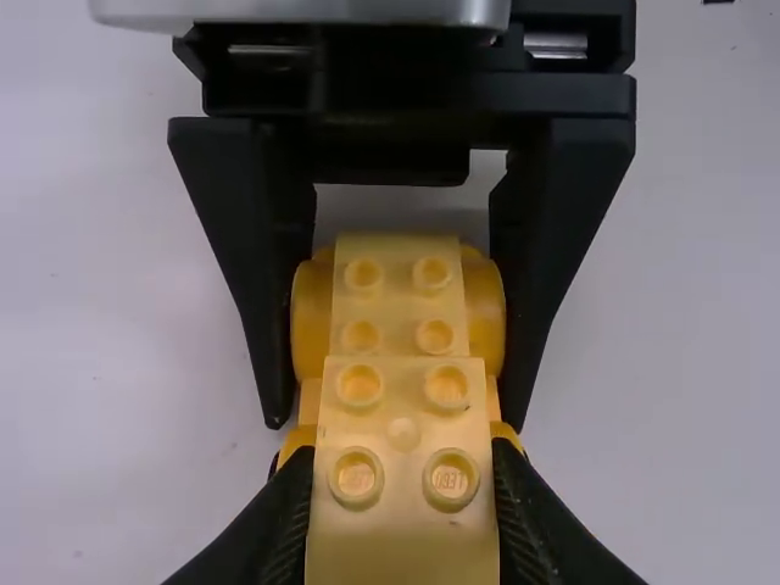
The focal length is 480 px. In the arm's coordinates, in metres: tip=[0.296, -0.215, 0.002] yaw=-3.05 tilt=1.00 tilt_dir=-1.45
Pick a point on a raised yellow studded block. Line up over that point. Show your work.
Raised yellow studded block: pixel (404, 421)
Spot straight below the gripper: (402, 469)
Gap right in the picture ≈ 0.001 m
Gap up in the picture ≈ 0.007 m
Picture right, in the arm's axes = (cos(yaw), sin(yaw)) = (cos(-3.05), sin(-3.05)) = (-0.996, -0.091)
Picture up, in the arm's axes = (-sin(yaw), cos(yaw)) = (0.091, -0.996)
Move = gap right × picture right + gap up × picture up = 0.001 × (-0.996, -0.091) + 0.007 × (0.091, -0.996) = (0.000, -0.007) m
Target = tip + move = (0.296, -0.215) + (0.000, -0.007) = (0.296, -0.222) m
Distance to move = √(0.000² + (-0.007)²) = 0.007 m
Already lined up (within 0.02 m)? 0.007 < 0.02, so yes
